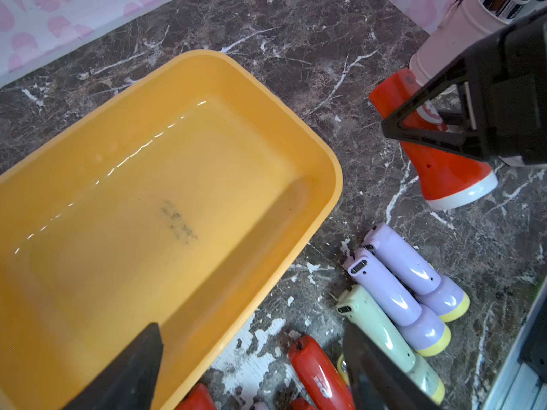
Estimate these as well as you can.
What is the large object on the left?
An empty yellow-orange tray
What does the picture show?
A yellow-orange tray sits on a dark marbled surface beside several small red, lavender and pale green flashlights, with black gripper parts and a larger red flashlight at the upper right.
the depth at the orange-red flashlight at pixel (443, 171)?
approx. 0.195m
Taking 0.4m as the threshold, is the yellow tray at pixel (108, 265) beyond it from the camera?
no
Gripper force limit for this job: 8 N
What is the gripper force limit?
8 N
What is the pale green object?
It looks like a small flashlight with a yellow rim.
